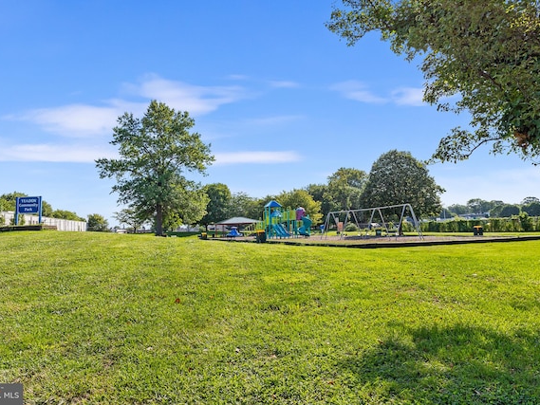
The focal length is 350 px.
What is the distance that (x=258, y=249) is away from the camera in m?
10.3

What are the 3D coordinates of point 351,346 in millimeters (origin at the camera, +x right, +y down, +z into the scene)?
(938, 1665, 4076)

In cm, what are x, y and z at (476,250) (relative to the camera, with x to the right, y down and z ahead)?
(605, 142, 1045)

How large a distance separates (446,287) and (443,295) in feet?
1.43

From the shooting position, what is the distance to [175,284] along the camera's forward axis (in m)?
6.46

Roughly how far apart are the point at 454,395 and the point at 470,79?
4.24 meters

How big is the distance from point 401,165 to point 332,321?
2675cm

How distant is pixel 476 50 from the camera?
15.4ft

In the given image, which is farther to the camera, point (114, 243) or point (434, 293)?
point (114, 243)

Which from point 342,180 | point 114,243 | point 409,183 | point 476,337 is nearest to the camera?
point 476,337

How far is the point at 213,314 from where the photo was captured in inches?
201

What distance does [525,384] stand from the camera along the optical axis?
327cm

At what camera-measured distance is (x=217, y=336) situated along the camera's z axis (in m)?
4.43

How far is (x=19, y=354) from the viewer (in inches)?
160

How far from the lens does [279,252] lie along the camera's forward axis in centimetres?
952

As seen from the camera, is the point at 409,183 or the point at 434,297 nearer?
the point at 434,297

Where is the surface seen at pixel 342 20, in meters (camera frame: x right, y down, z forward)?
(1.38, -3.50, 6.80)

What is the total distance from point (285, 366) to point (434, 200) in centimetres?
2777

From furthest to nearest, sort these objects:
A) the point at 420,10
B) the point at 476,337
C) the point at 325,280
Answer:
the point at 325,280
the point at 420,10
the point at 476,337

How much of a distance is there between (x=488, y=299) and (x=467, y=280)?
1041mm

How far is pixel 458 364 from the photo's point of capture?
11.9 feet

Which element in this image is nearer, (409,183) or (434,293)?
(434,293)

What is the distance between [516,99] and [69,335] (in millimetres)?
6613
